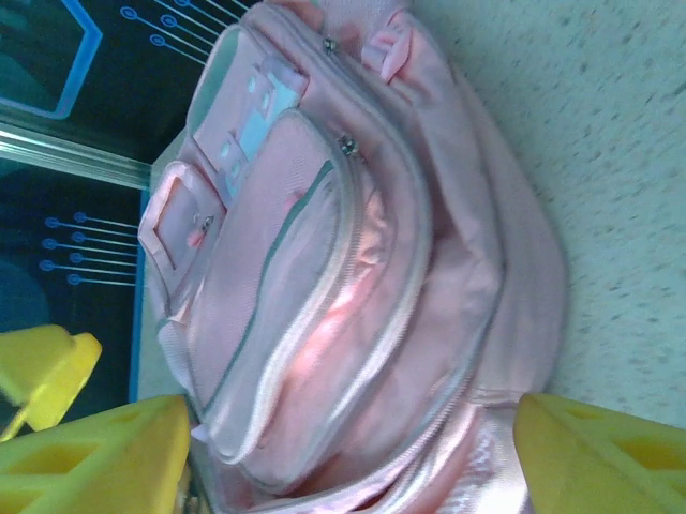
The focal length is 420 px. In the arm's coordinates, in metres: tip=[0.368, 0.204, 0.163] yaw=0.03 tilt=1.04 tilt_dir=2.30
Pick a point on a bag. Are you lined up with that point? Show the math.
Bag: at (354, 246)
Going straight down, the gripper lands at: (593, 391)
Gap right in the image ≈ -0.063 m
Gap up in the image ≈ 0.066 m
Image right, in the arm's axes = (cos(yaw), sin(yaw)) = (cos(0.03), sin(0.03)) = (1.000, 0.030)
Image up, in the arm's axes = (-sin(yaw), cos(yaw)) = (-0.030, 1.000)
Move = gap right × image right + gap up × image up = -0.063 × (1.000, 0.030) + 0.066 × (-0.030, 1.000) = (-0.065, 0.064) m
New position = tip + move = (0.368, 0.204) + (-0.065, 0.064) = (0.303, 0.268) m
Length of the move = √((-0.065)² + 0.064²) = 0.091 m
Lined up (within 0.02 m)? 0.091 ≥ 0.02, so no
